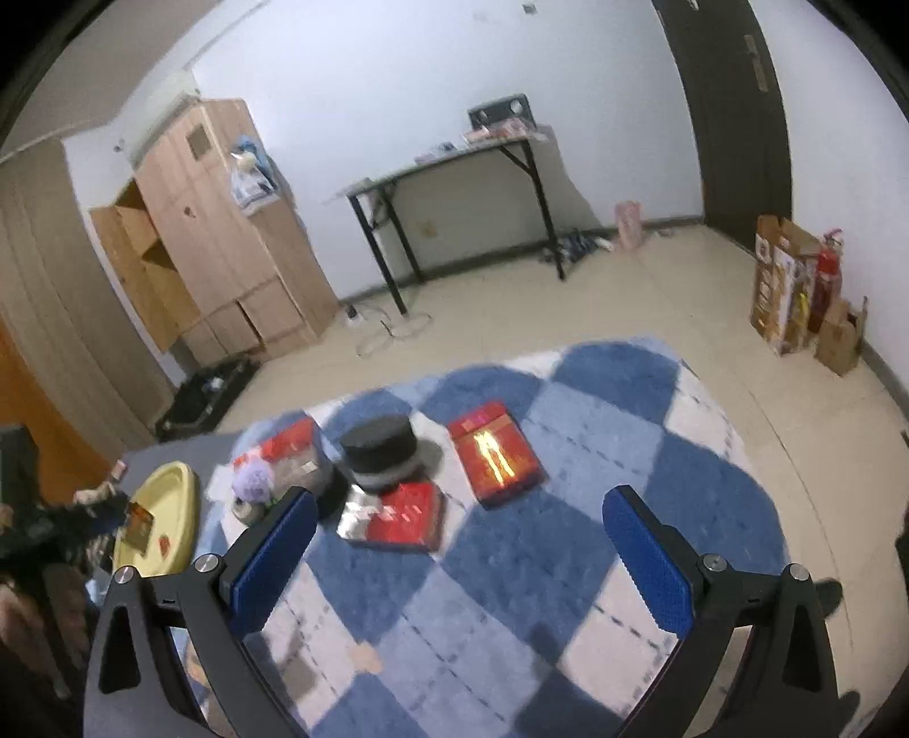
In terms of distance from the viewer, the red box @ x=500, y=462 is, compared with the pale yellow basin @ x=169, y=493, closer.
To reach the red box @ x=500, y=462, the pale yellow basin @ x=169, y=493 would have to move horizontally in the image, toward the right.
